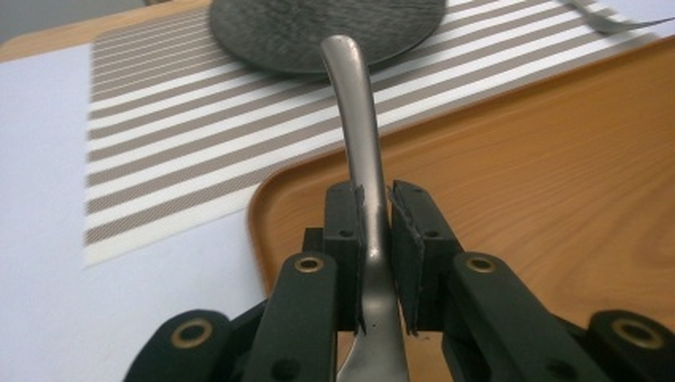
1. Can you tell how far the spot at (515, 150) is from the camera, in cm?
21.8 centimeters.
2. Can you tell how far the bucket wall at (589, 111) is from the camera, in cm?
Not visible.
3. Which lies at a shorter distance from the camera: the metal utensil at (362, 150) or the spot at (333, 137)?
The metal utensil at (362, 150).
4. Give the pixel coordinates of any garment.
Not visible.
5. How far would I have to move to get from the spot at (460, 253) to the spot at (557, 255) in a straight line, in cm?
13.6 centimeters.
